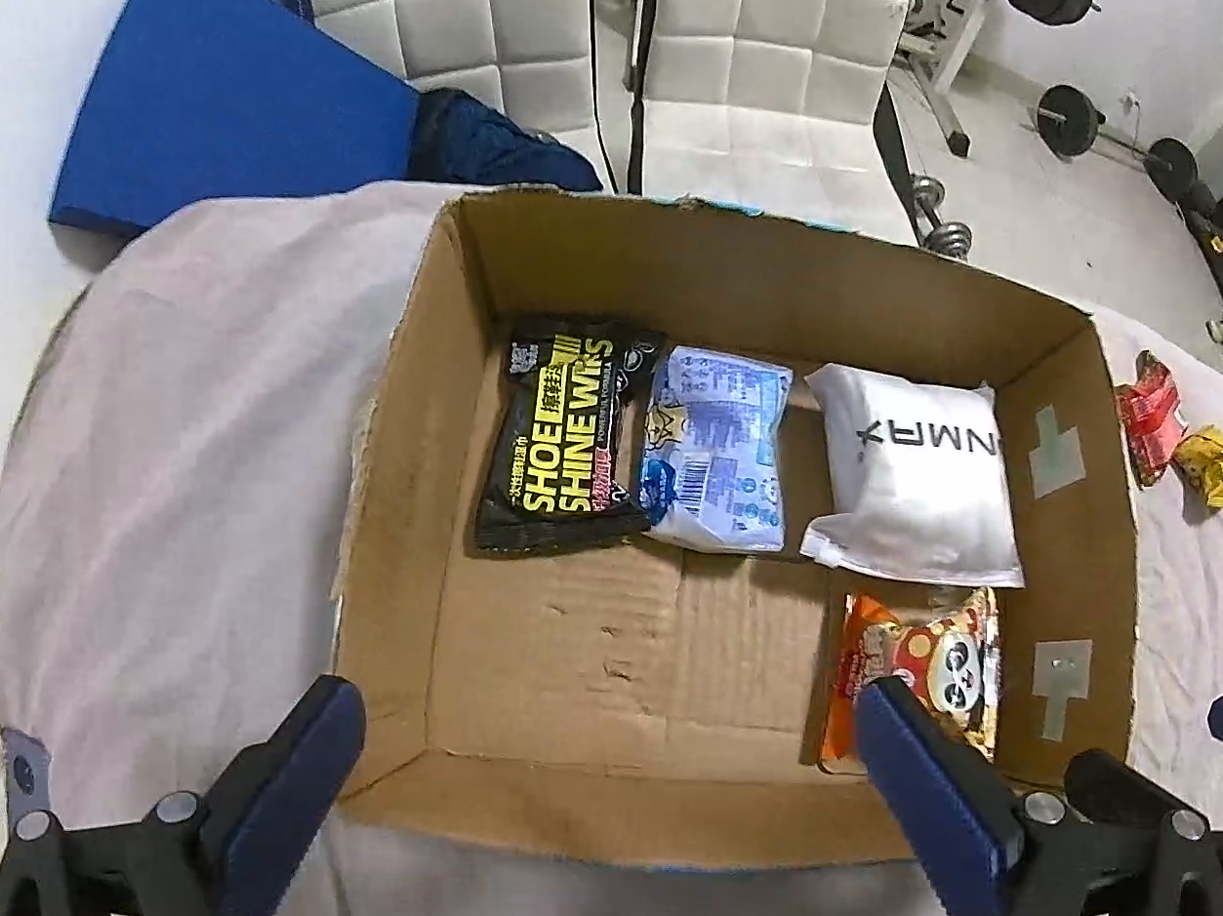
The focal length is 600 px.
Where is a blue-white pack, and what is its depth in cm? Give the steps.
Position in the image: (713, 447)
Edge pixels: (709, 551), (718, 352)
Size in pixels = sqrt((718 - 709)^2 + (551 - 352)^2) = 199 px
True size ≈ 9.6 cm
Depth = focal length * true size / size in pixels = 600 * 9.6 / 199 = 28.9 cm
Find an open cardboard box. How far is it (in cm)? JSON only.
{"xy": [396, 447], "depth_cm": 22.3}
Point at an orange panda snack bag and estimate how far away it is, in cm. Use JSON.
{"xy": [924, 671], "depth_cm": 23.2}
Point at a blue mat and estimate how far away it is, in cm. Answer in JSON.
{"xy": [230, 105], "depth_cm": 38.2}
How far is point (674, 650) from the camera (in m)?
0.29
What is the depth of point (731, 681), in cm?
28.6
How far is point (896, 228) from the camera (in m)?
0.74
